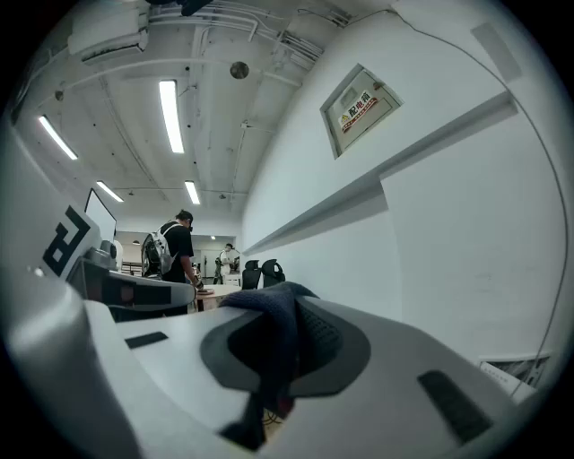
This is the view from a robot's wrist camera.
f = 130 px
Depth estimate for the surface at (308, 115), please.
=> Roughly 40.1 in
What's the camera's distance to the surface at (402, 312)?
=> Roughly 15.7 in
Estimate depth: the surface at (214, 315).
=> Roughly 2.5 in
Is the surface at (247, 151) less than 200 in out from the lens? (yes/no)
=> Yes
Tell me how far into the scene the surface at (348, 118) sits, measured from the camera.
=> Roughly 26.0 in
